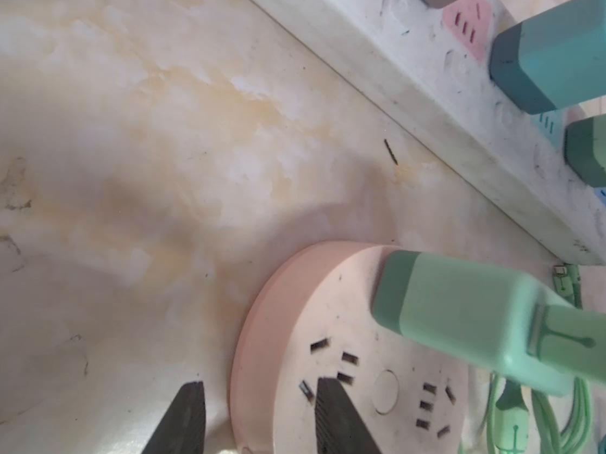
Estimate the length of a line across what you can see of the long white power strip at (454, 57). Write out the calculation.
Physical size ~ 8.2 cm
Endpoints: (399, 123), (501, 4)
Size in the image = sqrt((501 - 399)**2 + (123 - 4)**2) = 157 px
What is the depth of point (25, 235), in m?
0.103
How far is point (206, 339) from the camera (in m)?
0.129
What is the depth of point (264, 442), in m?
0.111
